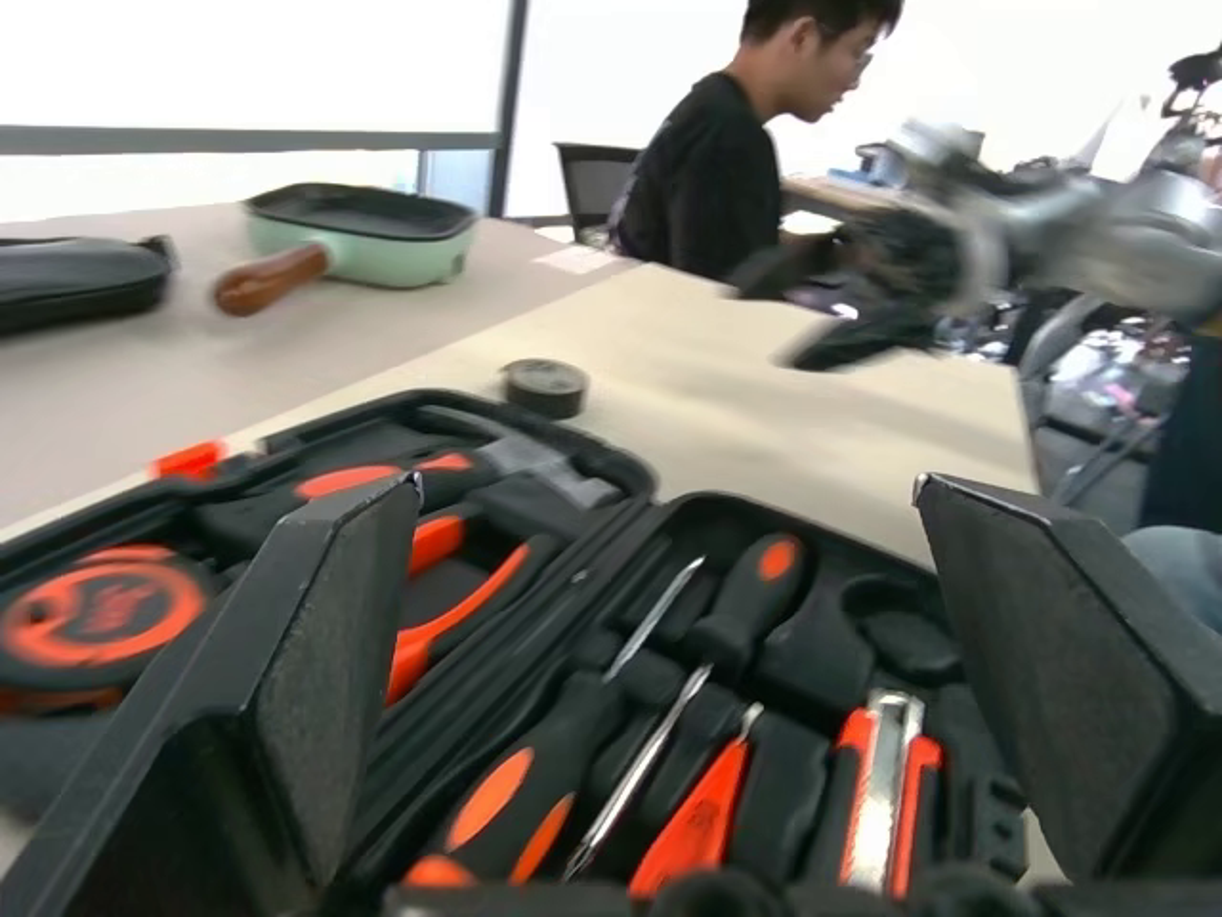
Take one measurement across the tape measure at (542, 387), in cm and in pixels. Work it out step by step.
Real span ~ 4.8 cm
Endpoints: (505, 378), (585, 398)
Span in pixels = sqrt((585 - 505)**2 + (398 - 378)**2) = 82 px
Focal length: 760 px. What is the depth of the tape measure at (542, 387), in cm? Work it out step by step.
Distance from the camera = focal length * real span / span in pixels = 760 * 4.8 / 82 = 44.5 cm
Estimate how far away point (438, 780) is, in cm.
18.5
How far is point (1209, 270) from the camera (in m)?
0.346
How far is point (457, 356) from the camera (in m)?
0.498
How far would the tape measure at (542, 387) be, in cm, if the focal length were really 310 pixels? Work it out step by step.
Distance from the camera = focal length * real span / span in pixels = 310 * 4.8 / 82 = 18.1 cm
